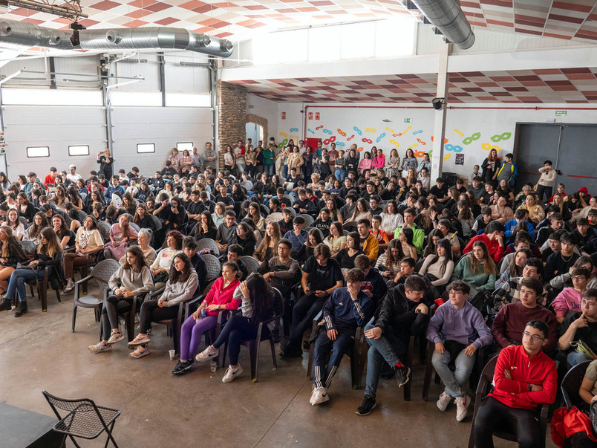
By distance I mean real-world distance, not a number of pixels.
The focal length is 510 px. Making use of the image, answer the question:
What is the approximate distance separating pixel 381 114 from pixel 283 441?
1256 cm

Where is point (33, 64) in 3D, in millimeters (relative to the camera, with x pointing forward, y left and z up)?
(12407, 6602, 3982)

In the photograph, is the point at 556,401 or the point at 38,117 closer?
the point at 556,401

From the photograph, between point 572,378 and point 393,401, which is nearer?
point 572,378

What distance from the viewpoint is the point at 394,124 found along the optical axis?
48.8 feet

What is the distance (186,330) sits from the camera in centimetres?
482

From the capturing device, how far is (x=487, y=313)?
16.3ft

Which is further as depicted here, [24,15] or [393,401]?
[24,15]

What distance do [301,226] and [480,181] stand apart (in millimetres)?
5867

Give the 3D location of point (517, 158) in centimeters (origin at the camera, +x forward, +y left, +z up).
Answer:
(1312, -554, 166)

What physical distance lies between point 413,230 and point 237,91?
35.8 feet

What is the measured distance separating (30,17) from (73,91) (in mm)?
4627

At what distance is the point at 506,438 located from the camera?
3441mm

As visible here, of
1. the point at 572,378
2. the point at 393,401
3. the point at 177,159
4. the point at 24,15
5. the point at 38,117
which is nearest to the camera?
the point at 572,378

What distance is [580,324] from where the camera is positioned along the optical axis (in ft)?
13.3

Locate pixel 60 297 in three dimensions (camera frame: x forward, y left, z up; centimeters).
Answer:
(672, 320, -99)

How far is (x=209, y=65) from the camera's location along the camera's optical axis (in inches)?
623

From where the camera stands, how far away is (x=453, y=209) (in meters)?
8.61

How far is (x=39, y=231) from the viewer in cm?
678

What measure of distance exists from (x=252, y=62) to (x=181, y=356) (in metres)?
11.4

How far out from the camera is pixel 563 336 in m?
4.10

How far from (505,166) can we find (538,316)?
913cm

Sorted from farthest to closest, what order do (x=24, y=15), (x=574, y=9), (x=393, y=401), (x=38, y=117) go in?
(x=38, y=117)
(x=24, y=15)
(x=574, y=9)
(x=393, y=401)
